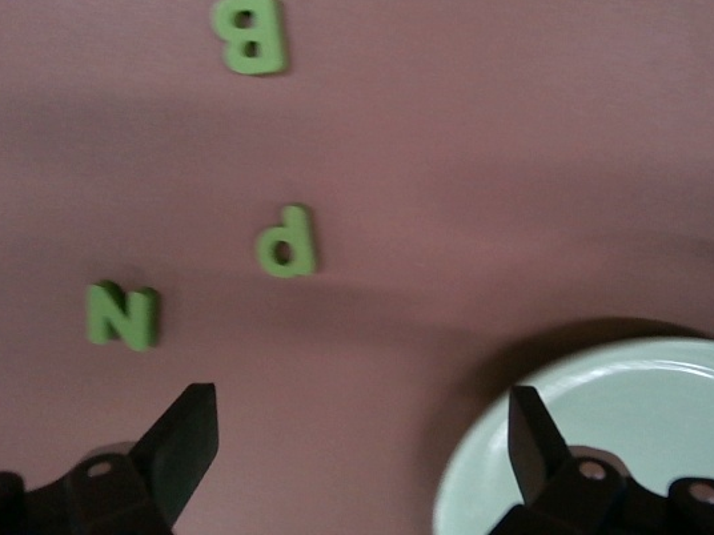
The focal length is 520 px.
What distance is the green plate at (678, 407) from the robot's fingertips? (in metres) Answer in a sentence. The distance from the fingertips to the green plate at (678, 407) is 0.163 m.
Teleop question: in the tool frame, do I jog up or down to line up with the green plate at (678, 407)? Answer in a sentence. In the gripper's own frame, the vertical direction toward the green plate at (678, 407) is down.
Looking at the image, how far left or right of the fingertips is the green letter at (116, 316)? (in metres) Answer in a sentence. The left/right gap between the gripper fingers and the green letter at (116, 316) measures 0.122 m left.
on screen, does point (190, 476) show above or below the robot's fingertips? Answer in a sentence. In the camera image, point (190, 476) is below the robot's fingertips.
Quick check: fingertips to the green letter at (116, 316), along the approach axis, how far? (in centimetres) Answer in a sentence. The gripper's remaining advance to be level with the green letter at (116, 316) is 8.1 cm.
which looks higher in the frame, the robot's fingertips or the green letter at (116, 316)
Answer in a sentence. The green letter at (116, 316) is higher in the frame.
